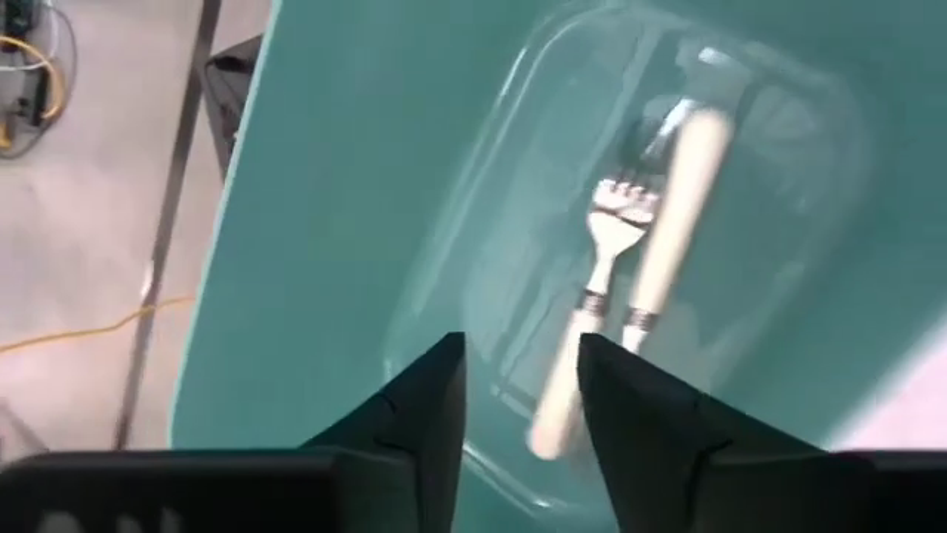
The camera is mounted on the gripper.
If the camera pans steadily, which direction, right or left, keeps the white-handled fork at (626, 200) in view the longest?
Right
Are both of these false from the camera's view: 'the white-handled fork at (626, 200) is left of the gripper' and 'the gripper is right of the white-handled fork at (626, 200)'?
Yes
